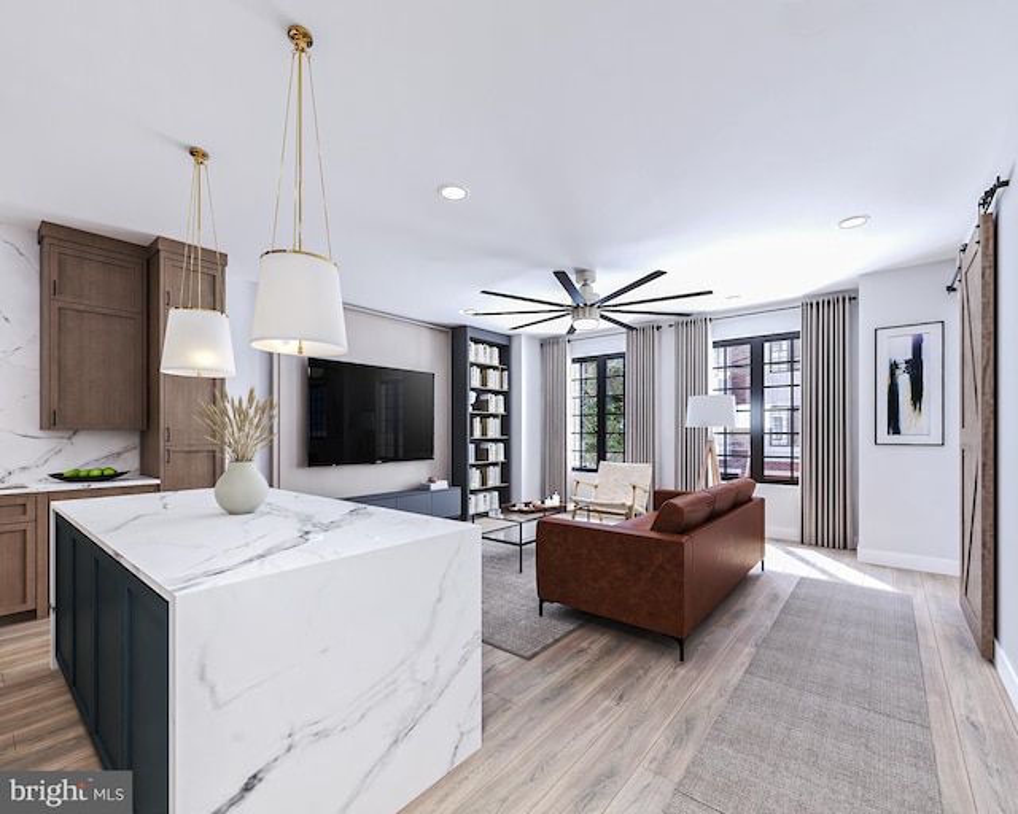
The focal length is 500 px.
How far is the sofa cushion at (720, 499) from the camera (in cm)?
330.5
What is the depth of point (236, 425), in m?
1.934
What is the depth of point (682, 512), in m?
2.730
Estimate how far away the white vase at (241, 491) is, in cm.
196.1
